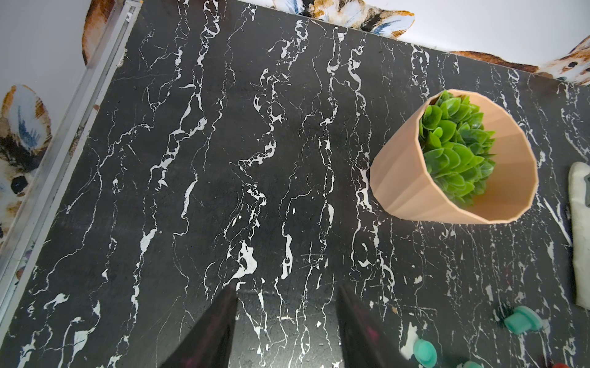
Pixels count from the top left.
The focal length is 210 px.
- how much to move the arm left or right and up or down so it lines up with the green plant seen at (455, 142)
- Right: 16.1 centimeters, then up: 2.8 centimeters
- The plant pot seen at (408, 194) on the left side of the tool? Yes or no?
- No
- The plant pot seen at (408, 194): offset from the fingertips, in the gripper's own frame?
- Right: 12.9 centimeters, then down: 2.6 centimeters, then forward: 12.8 centimeters
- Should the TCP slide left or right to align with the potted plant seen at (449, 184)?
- Right
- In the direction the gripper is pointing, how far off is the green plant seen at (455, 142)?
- 12.9 centimeters
